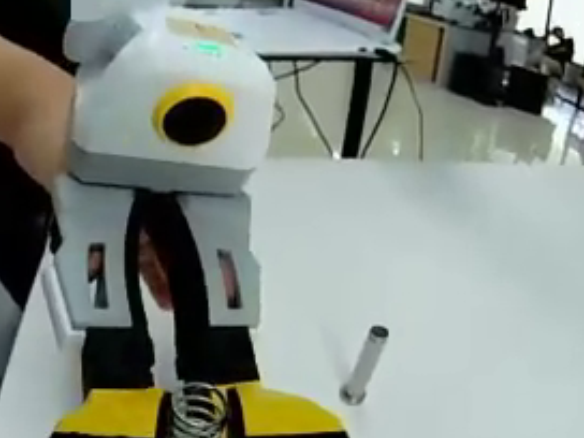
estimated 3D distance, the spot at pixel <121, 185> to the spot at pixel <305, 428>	12.2 centimetres.
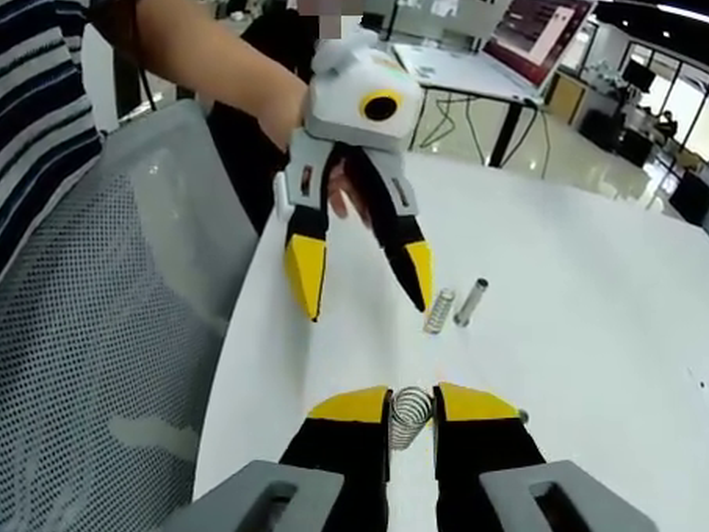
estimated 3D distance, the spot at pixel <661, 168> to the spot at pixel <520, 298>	516.0 centimetres.
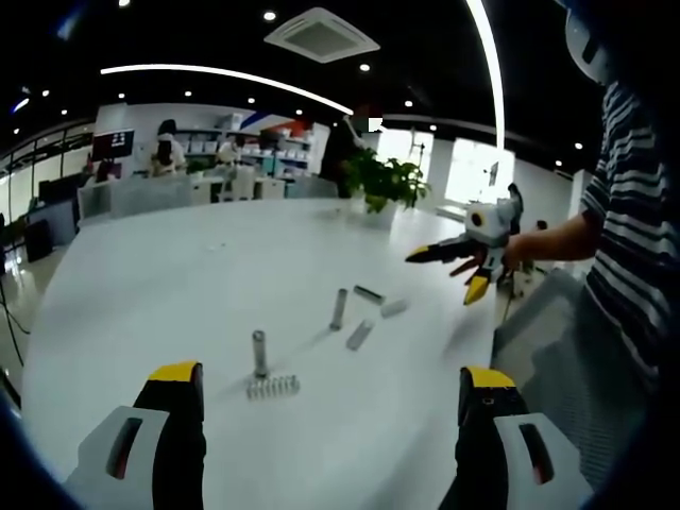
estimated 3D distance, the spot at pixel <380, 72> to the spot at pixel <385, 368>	410.8 centimetres.
